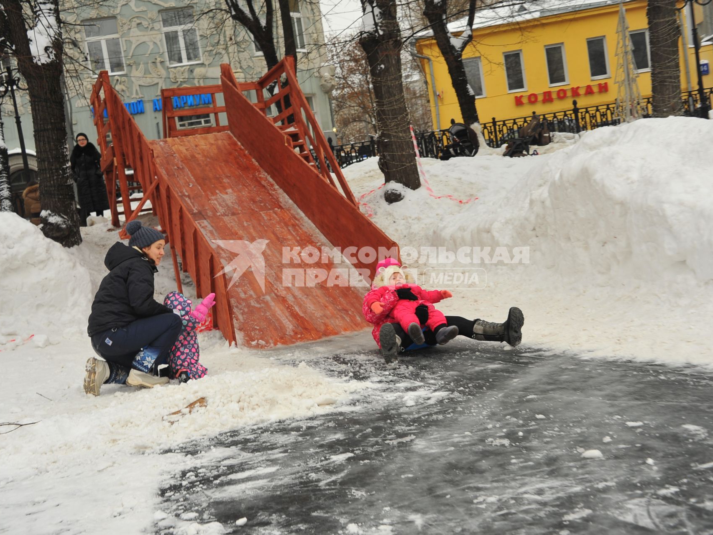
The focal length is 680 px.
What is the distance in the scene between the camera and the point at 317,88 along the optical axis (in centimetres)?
2961

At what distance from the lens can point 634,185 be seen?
694 centimetres

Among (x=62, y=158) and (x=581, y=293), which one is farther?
(x=62, y=158)

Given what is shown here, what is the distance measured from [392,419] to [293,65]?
27.0ft

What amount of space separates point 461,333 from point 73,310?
206 inches

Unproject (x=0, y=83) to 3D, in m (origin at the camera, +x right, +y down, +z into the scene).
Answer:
(-7.52, -3.90, 14.59)

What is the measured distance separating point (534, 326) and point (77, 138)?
10262 millimetres

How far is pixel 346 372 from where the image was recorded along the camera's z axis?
5.47 m

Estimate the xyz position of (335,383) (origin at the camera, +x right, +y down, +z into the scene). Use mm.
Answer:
(-151, 843, 4961)

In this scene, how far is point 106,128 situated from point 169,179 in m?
2.77

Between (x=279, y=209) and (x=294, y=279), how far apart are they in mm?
1630

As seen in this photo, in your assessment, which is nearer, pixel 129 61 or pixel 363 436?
pixel 363 436

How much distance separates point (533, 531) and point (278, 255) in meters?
6.46

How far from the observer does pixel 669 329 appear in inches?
210

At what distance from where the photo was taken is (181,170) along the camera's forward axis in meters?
10.5

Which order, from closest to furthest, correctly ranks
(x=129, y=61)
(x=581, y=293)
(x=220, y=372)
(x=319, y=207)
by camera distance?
(x=220, y=372) → (x=581, y=293) → (x=319, y=207) → (x=129, y=61)

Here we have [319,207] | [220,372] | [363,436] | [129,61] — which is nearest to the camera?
[363,436]

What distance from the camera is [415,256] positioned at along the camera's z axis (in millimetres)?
10306

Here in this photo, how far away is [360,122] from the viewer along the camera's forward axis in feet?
157

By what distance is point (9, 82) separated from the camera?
1402 centimetres

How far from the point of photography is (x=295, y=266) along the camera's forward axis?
27.8ft

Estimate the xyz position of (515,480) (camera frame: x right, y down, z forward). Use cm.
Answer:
(68, 90, 289)

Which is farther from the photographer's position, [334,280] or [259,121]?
[259,121]
